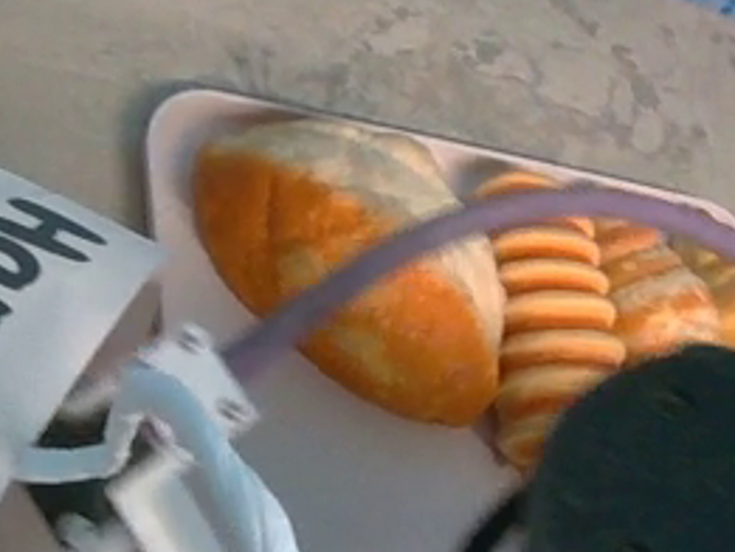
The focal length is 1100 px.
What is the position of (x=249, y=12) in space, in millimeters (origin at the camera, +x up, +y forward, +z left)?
(124, 511, 56)

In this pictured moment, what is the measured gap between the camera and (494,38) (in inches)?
24.14

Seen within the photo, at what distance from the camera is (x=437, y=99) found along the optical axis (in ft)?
1.836

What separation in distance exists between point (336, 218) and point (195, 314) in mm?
65

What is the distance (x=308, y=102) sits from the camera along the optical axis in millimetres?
506

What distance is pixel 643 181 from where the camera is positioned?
2.079 ft

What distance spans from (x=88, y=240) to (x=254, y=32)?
337mm

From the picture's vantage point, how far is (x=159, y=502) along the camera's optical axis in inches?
7.17

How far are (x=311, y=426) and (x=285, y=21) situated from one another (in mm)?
206

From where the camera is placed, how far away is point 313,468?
1.364 ft

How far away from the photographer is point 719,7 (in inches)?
31.63

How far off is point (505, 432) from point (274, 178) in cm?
14.7

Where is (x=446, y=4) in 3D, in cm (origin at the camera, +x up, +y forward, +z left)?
(14.9, 60.2, -4.3)

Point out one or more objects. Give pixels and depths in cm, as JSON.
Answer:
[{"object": "flat pale tray", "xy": [390, 477], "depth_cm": 43.4}]

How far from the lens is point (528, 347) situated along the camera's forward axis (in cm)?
46.9

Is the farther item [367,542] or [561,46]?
[561,46]
